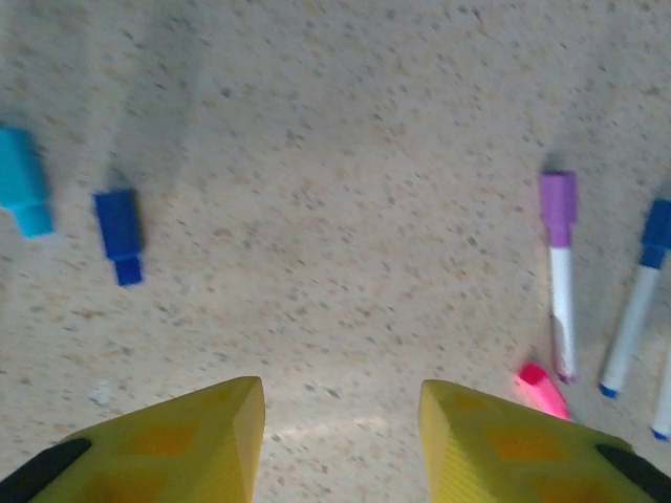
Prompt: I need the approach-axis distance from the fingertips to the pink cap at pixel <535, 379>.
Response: Still 8.6 centimeters.

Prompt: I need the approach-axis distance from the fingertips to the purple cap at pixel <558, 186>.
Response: Still 10.9 centimeters.

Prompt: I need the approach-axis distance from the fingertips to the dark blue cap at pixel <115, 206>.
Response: Still 5.8 centimeters.

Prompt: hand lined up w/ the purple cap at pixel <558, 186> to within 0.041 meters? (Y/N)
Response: N

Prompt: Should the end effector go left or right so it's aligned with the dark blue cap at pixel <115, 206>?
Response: Left, no doubt.

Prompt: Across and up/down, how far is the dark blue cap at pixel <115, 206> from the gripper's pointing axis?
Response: It's 7.5 centimeters left and 2.5 centimeters up in the gripper's frame.

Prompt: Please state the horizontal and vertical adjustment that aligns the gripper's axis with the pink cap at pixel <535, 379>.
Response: The sideways and vertical offset from the gripper's axis to the pink cap at pixel <535, 379> is 9.7 centimeters right and 7.7 centimeters down.

